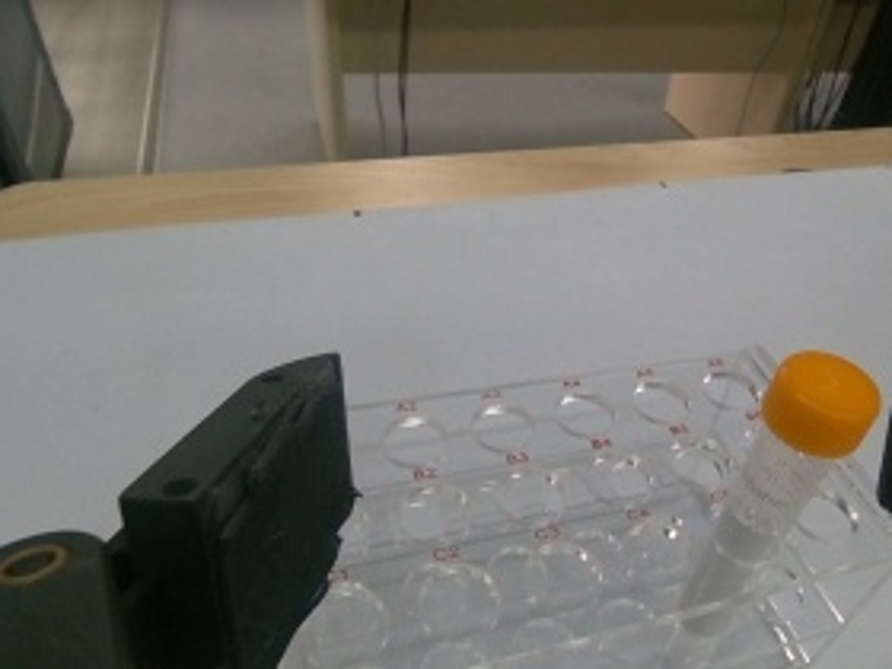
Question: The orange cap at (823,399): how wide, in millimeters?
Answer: About 19 mm.

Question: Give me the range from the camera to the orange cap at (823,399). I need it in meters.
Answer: About 0.133 m.

